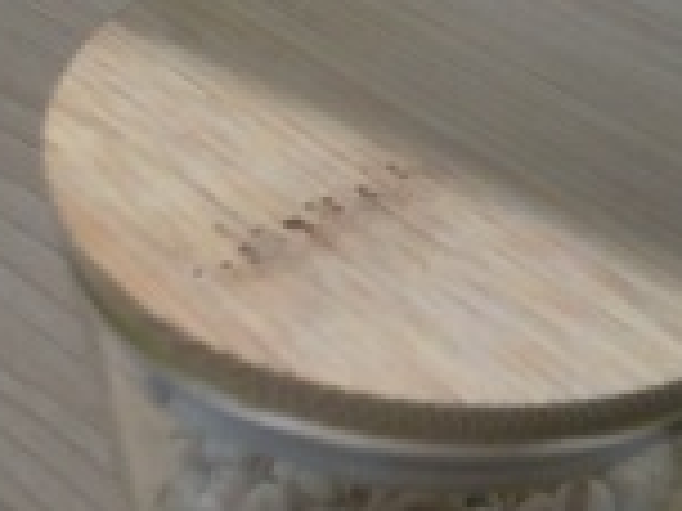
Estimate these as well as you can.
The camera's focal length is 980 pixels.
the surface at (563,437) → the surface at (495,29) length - 1.8 inches
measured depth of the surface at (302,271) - 2.7 inches
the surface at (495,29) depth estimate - 3.7 inches
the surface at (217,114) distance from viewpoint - 3.3 inches
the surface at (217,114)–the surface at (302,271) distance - 0.8 inches
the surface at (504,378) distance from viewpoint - 2.4 inches
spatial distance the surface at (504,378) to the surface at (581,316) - 0.3 inches
